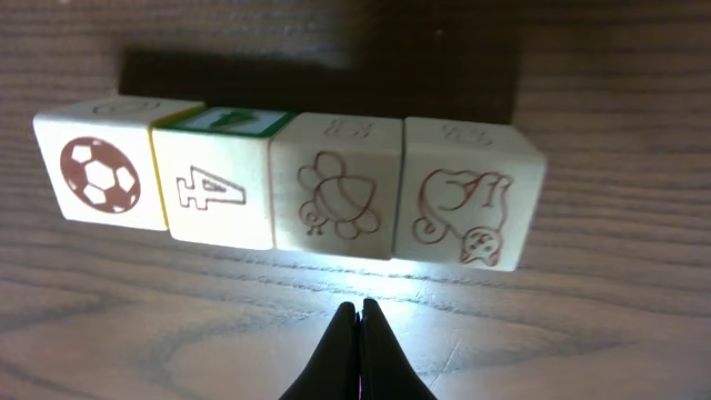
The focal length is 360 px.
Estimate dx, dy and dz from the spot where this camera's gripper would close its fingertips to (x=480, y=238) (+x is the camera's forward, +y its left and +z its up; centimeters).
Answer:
(-1.1, -3.0, 2.6)

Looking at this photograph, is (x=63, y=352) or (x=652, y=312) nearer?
(x=652, y=312)

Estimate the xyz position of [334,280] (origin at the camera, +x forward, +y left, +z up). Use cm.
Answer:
(13.2, 0.6, -3.0)

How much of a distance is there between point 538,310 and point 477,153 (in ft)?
0.264

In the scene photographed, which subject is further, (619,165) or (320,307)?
(320,307)

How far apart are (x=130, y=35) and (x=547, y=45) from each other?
0.115 metres

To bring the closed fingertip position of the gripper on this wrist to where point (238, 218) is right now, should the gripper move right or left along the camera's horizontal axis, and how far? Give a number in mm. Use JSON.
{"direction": "left", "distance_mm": 28}

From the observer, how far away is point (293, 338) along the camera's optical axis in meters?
0.147

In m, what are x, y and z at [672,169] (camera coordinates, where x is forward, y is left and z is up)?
(0.101, -0.090, 0.008)

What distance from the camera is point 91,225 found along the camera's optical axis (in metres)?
0.135

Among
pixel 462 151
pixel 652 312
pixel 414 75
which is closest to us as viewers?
pixel 462 151

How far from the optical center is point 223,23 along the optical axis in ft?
0.325

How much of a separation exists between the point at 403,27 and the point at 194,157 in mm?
62

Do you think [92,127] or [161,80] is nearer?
[92,127]

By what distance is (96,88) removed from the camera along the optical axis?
0.112m

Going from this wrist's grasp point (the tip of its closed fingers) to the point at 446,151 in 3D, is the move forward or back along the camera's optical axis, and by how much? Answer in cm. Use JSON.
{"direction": "back", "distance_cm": 1.8}

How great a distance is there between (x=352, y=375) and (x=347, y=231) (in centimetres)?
3.4

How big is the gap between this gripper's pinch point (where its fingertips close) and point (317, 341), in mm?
58

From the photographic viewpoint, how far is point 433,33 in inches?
3.69

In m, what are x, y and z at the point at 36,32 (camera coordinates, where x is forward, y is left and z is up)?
(0.107, 0.094, 0.049)

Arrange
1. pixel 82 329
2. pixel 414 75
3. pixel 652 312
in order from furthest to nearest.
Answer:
1. pixel 82 329
2. pixel 652 312
3. pixel 414 75

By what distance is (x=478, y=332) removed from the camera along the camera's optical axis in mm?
134

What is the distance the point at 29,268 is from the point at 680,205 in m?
0.237

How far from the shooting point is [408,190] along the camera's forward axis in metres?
0.081

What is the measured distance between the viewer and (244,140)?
81 millimetres

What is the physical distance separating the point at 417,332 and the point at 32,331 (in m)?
0.177

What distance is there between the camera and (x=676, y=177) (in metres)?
0.101
